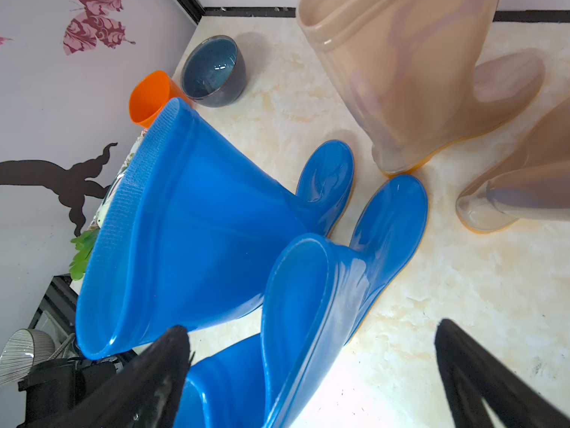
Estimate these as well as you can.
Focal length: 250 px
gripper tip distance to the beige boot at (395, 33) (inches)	7.6
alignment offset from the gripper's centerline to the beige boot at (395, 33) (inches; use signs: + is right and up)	(2.3, 4.0)
